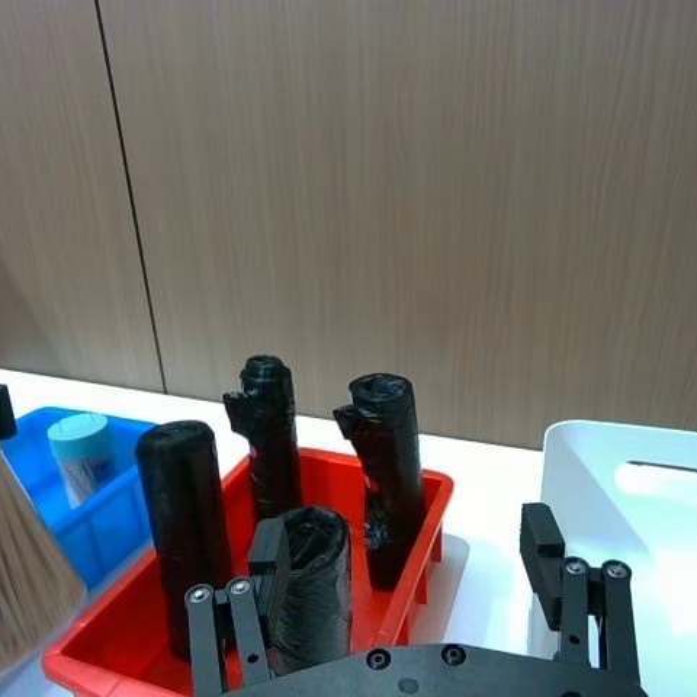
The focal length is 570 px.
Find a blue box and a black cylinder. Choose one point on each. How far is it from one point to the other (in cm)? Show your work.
Blue box: at (98, 533), depth ≈ 43.0 cm
Black cylinder: at (179, 468), depth ≈ 32.6 cm
Gap in the image plane ≈ 12.3 cm
Depth gap = 43.0 − 32.6 = 10.4 cm
Distance = √(gap in the image plane² + depth gap²) = √(12.3² + 10.4²) = 16.1 cm
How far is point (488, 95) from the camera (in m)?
0.514
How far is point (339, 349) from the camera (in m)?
0.655
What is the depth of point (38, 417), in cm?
55.2
